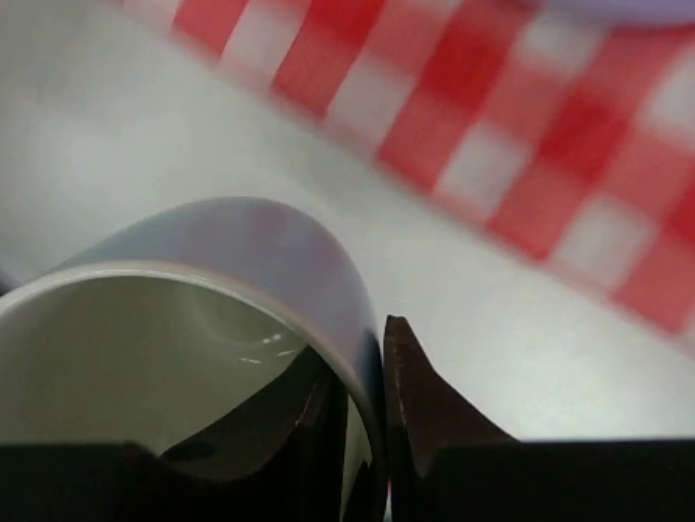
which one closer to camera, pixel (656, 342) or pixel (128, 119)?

Pixel (656, 342)

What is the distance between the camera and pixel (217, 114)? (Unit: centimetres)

About 30.1 centimeters

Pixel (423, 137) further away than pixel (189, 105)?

No

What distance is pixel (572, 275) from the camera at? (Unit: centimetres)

About 25.1 centimeters

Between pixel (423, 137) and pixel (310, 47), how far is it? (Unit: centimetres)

About 6.5 centimeters

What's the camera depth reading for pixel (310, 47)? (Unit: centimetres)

About 27.2 centimeters

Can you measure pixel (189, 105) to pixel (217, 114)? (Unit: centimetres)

About 1.7 centimeters

